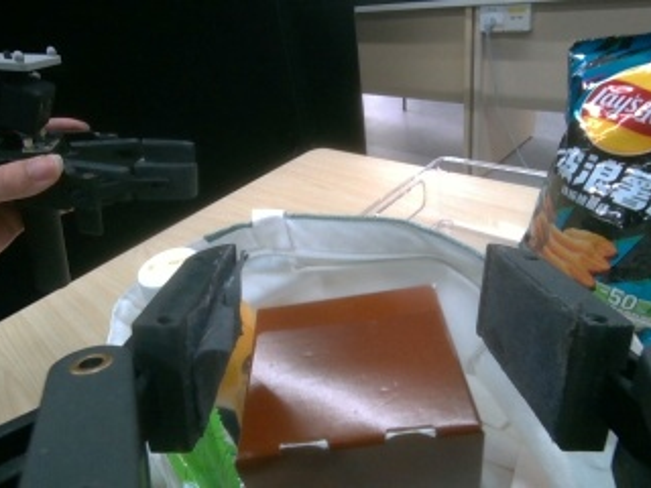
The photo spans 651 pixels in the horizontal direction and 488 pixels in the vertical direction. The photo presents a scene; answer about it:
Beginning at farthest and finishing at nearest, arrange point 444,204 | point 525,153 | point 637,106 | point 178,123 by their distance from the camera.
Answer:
point 525,153 > point 178,123 > point 444,204 > point 637,106

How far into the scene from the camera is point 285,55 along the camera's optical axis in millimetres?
1475

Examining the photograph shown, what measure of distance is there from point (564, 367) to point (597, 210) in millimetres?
258

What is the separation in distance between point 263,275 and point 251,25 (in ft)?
4.38

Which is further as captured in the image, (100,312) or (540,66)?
(540,66)

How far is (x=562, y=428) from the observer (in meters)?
0.07

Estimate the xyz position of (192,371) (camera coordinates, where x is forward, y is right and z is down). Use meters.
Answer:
(0.072, -0.022, 0.021)

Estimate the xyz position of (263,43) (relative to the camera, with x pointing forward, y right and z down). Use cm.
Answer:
(147.4, -20.7, -67.0)

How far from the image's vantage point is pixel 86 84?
114.8 cm

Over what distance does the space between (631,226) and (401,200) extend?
30.1 cm

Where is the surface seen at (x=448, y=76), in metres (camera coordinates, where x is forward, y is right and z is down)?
(1.697, 0.471, -0.643)

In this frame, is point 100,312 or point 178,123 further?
point 178,123

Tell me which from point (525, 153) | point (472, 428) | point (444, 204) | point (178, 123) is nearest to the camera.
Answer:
point (472, 428)

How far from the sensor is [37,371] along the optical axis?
400 millimetres

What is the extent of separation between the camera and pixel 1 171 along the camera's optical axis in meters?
0.25

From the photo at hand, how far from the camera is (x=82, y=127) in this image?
327mm

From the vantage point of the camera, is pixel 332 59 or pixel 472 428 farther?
pixel 332 59

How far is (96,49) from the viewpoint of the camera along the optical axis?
114.2 cm

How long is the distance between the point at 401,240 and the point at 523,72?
5.098 feet

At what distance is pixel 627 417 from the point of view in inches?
2.60

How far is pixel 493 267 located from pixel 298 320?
0.05 metres

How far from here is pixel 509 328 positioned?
8.9 centimetres

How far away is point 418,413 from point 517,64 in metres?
1.71
